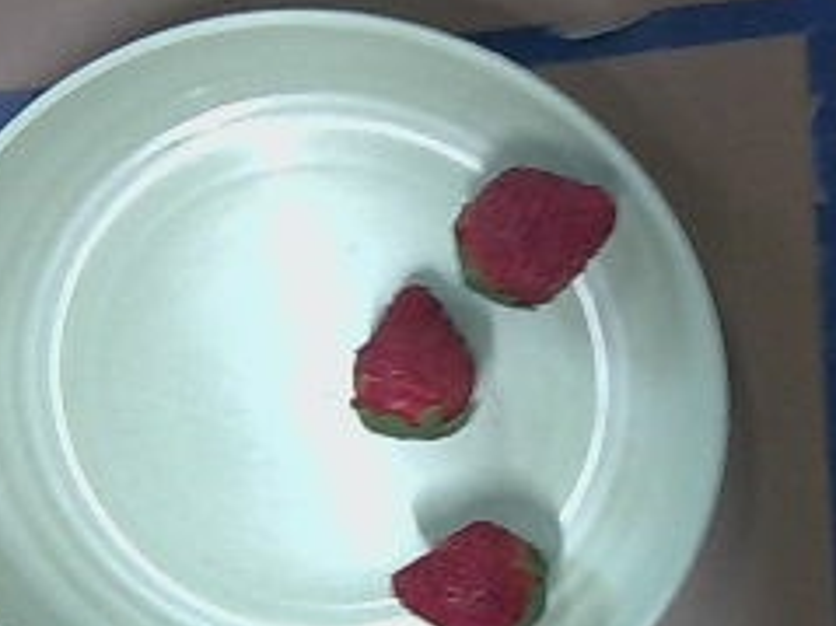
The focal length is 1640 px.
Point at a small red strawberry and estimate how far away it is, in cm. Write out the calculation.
Pixel: (477, 585)
Edge pixels: (439, 623), (523, 539)
Size in pixels = sqrt((523 - 439)^2 + (623 - 539)^2) = 119 px
Actual size: about 2.9 cm
Distance from the camera = focal length * actual size / size in pixels = 1640 * 2.9 / 119 = 40.0 cm
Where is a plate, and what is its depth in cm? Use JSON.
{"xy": [159, 498], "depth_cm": 41.3}
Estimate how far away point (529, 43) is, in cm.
38.2
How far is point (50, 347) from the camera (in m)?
0.397
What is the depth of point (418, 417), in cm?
38.1
